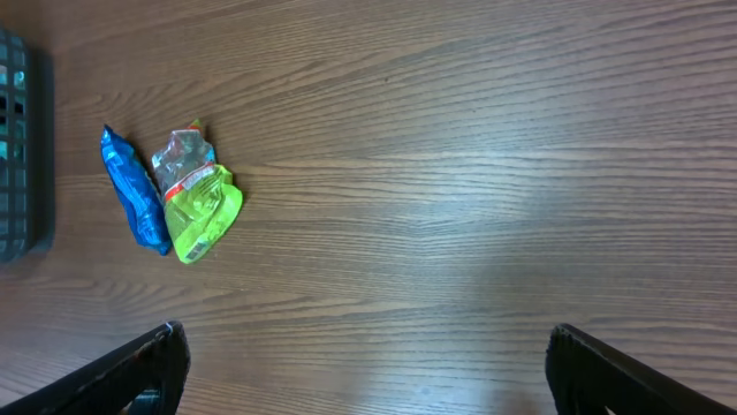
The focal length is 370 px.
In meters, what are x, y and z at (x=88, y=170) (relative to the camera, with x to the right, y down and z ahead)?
(-0.433, -0.055, 0.578)

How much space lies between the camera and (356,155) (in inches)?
17.16

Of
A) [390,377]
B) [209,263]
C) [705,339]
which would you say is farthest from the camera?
[209,263]

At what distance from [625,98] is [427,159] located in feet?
0.639

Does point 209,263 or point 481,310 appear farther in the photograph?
point 209,263

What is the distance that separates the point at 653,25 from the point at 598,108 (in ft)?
0.285

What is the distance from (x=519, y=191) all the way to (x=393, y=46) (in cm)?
21.4

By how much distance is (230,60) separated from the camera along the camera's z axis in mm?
495

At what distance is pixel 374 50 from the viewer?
431 millimetres

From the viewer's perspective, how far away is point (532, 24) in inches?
14.87

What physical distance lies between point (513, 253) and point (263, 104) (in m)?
0.347

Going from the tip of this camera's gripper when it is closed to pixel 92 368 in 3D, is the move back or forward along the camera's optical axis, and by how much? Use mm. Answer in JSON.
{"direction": "back", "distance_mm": 26}

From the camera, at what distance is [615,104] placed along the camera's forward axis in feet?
1.158

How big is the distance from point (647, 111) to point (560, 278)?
17.6 centimetres

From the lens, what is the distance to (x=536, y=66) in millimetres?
376

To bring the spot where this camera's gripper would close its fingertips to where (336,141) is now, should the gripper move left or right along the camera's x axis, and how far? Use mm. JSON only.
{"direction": "left", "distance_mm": 33}

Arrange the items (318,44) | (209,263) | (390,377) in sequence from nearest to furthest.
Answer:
(390,377)
(318,44)
(209,263)

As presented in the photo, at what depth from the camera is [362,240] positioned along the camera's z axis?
1.417ft

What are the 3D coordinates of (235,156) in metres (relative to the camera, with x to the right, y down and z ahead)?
(-0.170, -0.065, 0.490)

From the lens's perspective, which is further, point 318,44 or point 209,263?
point 209,263

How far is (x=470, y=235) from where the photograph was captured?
1.291 ft

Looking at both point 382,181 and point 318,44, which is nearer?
point 382,181

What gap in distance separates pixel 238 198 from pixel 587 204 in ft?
1.259

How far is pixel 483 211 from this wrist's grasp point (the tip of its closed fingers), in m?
0.321

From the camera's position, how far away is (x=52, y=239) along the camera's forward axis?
600mm

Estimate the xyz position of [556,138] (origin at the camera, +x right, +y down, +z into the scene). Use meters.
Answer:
(0.190, -0.066, 0.369)

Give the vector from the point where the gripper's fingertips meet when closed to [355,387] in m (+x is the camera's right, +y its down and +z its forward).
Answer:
(-0.011, 0.177, 0.337)
